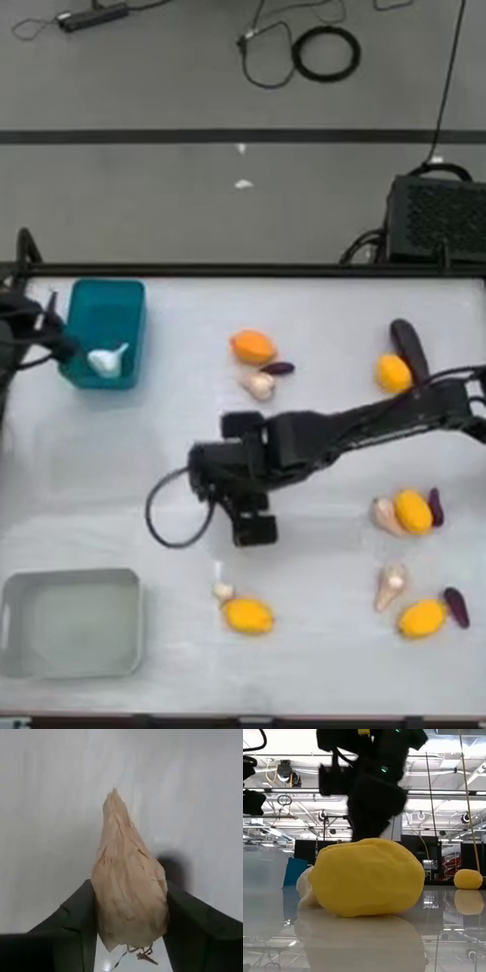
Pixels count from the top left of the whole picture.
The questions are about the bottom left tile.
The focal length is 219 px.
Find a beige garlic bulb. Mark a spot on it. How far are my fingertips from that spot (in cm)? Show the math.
Where the fingertips would meet: pixel (128, 889), depth ≈ 10.9 cm
Beige garlic bulb: pixel (126, 875), depth ≈ 8.6 cm
Forward = object depth - fingertip depth = 8.6 - 10.9 = -2.3 cm
Right of the fingertips ≈ -0.3 cm
Down from the fingertips ≈ -0.9 cm
Straight-line distance = sqrt(forward^2 + right^2 + down^2) = sqrt((-2.3)^2 + (-0.3)^2 + (-0.9)^2) = 2.5 cm
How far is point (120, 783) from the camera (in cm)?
15.3
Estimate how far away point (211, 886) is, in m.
0.163
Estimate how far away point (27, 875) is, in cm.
14.7
